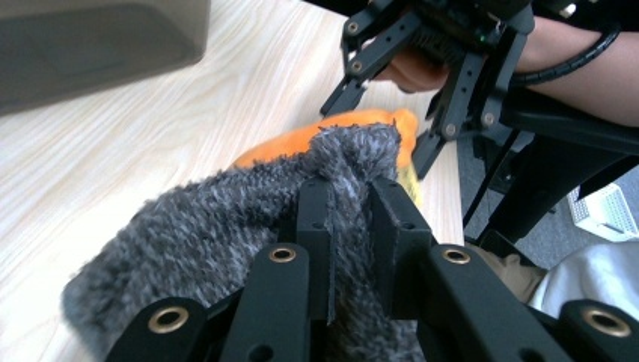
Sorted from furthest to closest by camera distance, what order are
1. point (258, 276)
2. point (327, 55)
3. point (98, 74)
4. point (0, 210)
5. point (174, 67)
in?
point (327, 55), point (174, 67), point (98, 74), point (0, 210), point (258, 276)

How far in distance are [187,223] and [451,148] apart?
30.4 centimetres

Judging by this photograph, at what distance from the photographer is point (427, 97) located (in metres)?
0.383

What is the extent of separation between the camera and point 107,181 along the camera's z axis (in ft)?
0.722

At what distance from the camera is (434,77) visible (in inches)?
8.53

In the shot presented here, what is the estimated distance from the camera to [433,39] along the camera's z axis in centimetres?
18.7

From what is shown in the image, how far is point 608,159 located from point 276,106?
0.401 meters

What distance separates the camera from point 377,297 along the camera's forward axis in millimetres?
89

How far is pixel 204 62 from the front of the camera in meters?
0.322

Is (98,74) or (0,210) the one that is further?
(98,74)

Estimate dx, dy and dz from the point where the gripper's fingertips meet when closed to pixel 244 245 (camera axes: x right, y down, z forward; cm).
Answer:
(-3.2, 1.1, -1.7)

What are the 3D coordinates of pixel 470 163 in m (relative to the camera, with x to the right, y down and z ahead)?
(0.664, -0.078, 1.433)

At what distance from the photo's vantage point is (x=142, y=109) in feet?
0.875

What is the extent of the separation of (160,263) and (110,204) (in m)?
0.148

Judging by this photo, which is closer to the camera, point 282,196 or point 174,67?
point 282,196

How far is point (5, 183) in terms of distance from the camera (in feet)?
0.665

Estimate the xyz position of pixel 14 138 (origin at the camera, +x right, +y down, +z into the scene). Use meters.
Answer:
(-0.210, -0.030, 0.223)

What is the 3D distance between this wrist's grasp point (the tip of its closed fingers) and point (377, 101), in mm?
264

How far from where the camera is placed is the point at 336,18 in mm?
452

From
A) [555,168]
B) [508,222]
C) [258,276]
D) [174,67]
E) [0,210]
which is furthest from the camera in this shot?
[508,222]

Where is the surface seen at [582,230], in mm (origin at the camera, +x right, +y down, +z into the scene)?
(1074, 199, 1326)

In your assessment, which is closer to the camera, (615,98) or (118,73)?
(118,73)

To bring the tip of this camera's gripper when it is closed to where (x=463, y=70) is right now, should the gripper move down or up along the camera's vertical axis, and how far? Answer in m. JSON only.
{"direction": "up", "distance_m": 0.068}

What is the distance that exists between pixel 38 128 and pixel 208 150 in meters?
0.117

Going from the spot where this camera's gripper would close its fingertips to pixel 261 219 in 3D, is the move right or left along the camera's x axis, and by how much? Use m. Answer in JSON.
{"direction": "left", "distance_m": 0.027}

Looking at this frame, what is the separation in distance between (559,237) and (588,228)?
6.71 inches

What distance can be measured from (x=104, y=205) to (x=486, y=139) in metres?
1.666
